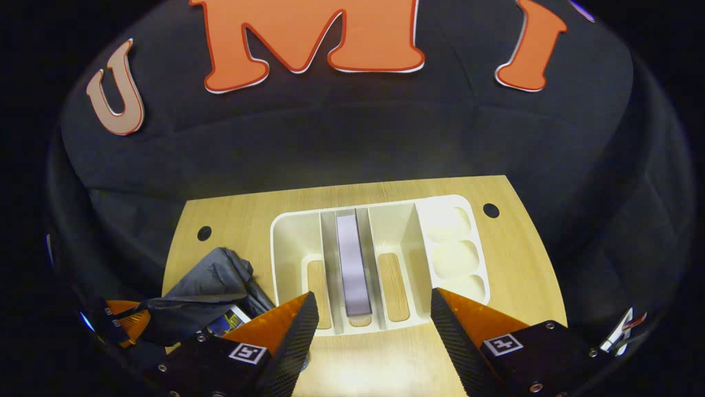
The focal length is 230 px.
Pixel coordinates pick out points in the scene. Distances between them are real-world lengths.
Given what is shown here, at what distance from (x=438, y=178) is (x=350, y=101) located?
0.419 m

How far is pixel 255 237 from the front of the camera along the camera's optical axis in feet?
1.797

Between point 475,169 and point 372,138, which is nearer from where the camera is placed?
point 372,138

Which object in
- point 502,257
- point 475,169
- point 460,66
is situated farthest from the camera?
point 475,169

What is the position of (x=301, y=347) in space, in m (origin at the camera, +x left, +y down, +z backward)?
(0.030, 0.091, -0.090)

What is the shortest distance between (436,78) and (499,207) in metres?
0.476

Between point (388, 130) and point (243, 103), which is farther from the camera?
point (388, 130)

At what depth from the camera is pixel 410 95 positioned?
343 mm

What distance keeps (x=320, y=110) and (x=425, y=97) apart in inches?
7.52

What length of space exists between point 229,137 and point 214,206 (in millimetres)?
349

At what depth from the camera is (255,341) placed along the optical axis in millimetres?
76

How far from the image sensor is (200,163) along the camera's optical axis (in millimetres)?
453

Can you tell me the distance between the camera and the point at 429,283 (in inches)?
12.39

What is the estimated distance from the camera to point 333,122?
399 millimetres

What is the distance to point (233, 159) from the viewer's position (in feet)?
1.519

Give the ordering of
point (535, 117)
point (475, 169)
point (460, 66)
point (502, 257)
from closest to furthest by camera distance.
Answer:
1. point (460, 66)
2. point (535, 117)
3. point (502, 257)
4. point (475, 169)

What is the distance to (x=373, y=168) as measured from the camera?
57.0 cm

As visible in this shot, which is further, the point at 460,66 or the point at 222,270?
the point at 222,270

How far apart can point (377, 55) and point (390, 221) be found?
1.092 feet

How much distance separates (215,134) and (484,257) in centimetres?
70.4

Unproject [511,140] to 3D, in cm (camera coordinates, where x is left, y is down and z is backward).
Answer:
(-41.7, -18.1, -45.3)

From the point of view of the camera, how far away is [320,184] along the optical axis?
0.625 metres

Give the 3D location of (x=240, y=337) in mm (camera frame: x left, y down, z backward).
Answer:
(57, 77, -77)
